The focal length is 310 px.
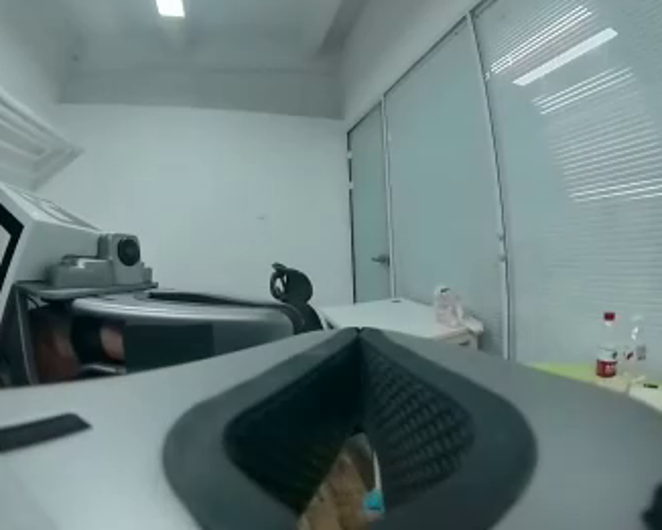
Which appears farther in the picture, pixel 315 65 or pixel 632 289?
pixel 315 65

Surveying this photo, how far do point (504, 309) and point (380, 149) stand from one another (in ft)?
5.432

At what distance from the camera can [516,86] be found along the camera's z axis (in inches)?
41.43

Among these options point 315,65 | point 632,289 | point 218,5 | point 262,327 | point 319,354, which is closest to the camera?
point 319,354

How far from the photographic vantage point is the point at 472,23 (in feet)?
3.869

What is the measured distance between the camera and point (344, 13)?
2.433 meters

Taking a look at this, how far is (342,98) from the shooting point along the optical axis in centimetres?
307.1

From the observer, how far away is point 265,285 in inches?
118.68

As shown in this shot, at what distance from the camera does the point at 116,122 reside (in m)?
2.515

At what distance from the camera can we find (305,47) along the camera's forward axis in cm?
290.7

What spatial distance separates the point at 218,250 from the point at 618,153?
2.972 m

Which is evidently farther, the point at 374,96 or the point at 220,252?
the point at 220,252

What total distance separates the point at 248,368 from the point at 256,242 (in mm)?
2973

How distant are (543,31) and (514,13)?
0.220 metres

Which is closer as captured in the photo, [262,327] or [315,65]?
[262,327]

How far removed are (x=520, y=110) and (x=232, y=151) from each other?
2.590m

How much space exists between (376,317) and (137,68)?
333.5 cm

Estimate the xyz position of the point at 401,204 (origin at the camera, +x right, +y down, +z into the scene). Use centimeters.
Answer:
(51.0, -43.1, 215.6)

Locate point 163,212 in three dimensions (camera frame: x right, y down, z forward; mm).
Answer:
(-1600, -434, 2724)

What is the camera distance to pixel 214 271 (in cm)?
288.6

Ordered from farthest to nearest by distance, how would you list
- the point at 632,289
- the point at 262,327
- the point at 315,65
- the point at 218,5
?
the point at 315,65, the point at 218,5, the point at 632,289, the point at 262,327

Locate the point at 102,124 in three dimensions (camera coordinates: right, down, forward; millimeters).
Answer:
(-2342, -1248, 2481)

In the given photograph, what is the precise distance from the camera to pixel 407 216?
208.7cm
